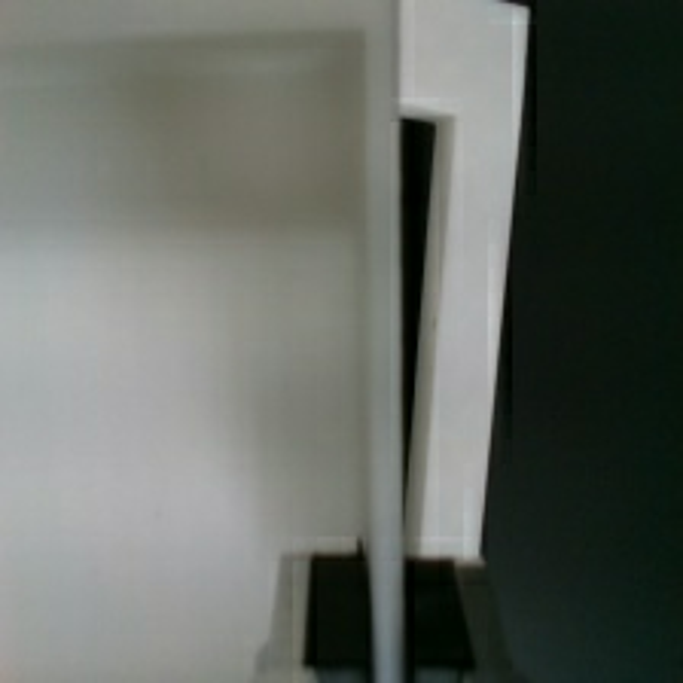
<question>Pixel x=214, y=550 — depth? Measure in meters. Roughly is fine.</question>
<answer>In this image, the depth of pixel x=214, y=550 is roughly 0.14 m.</answer>
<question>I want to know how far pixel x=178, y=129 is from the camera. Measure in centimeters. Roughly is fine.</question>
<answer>In camera coordinates, pixel x=178, y=129 has a depth of 13 cm.</answer>
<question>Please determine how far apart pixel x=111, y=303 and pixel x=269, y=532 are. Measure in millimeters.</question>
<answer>The estimated distance from pixel x=269, y=532 to pixel x=111, y=303 is 57 mm.</answer>
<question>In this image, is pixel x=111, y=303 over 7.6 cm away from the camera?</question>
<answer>Yes</answer>
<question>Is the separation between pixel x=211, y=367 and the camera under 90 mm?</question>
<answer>No</answer>
